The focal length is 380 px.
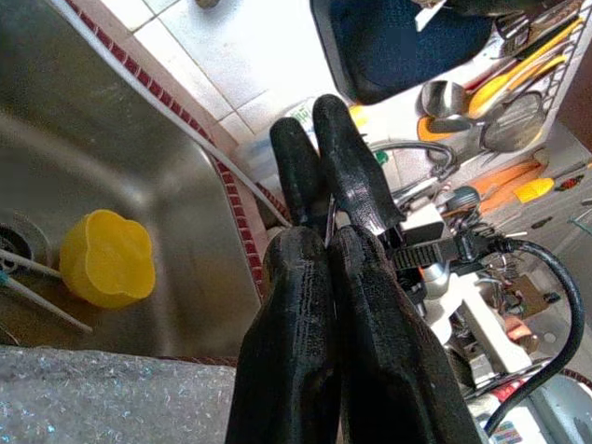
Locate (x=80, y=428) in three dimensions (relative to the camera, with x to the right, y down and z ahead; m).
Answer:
(-0.082, 0.079, 0.142)

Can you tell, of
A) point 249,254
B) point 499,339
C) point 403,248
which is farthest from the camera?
point 499,339

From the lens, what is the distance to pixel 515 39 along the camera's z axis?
622 mm

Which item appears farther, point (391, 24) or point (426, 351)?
point (391, 24)

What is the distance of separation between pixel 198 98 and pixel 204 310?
12.28 inches

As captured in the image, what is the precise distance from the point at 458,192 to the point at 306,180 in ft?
2.878

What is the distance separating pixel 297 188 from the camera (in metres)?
0.172

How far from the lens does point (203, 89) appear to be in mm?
554

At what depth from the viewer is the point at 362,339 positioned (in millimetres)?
63

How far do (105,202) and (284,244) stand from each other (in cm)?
45.4

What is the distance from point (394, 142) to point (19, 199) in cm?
65.7

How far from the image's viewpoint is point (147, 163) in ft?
1.648

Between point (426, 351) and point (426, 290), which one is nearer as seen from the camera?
point (426, 351)

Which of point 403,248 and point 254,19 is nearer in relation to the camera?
point 403,248

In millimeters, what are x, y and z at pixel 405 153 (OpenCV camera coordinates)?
(246, -154, 840)

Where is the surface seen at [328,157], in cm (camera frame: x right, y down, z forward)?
(1.4, -2.8, 16.5)

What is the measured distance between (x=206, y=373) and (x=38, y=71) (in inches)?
13.27

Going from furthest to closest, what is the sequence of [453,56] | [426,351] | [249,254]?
[453,56] → [249,254] → [426,351]

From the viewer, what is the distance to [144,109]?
44.0cm

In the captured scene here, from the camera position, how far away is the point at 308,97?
2.121 ft

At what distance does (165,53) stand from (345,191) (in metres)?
0.434

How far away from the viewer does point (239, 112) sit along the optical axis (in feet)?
2.024

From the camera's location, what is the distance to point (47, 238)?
385mm
